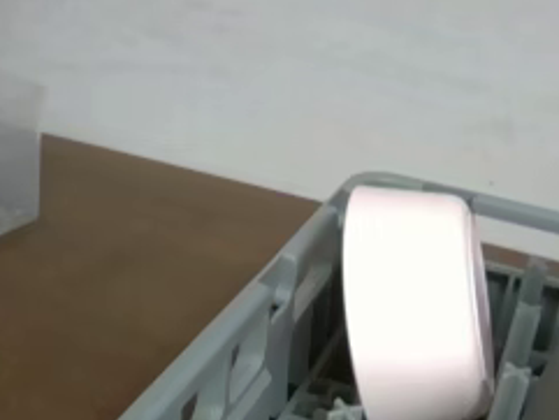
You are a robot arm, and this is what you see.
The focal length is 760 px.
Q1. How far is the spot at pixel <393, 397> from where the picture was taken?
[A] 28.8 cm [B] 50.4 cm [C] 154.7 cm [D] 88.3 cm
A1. A

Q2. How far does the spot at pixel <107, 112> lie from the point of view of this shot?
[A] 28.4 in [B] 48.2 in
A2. A

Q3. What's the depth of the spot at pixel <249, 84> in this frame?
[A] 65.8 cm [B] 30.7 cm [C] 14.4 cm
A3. A

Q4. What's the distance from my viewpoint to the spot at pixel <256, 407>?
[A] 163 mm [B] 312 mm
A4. B

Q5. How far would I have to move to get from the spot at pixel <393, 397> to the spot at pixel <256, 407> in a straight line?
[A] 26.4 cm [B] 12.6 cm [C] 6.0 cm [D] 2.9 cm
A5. C

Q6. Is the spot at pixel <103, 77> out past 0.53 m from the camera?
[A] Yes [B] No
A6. A

